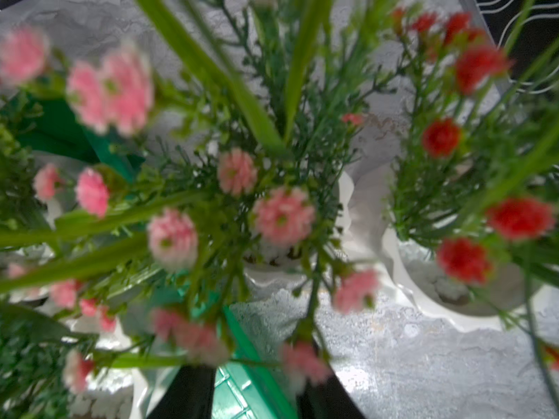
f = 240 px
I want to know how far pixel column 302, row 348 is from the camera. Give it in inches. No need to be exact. 3 inches
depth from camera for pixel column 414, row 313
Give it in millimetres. 198 millimetres
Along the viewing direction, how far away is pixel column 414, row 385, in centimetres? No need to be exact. 20 centimetres
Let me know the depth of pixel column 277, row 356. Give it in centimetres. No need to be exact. 19 centimetres
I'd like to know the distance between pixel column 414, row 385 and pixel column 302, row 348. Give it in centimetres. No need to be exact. 19 centimetres
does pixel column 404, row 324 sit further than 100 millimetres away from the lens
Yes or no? yes
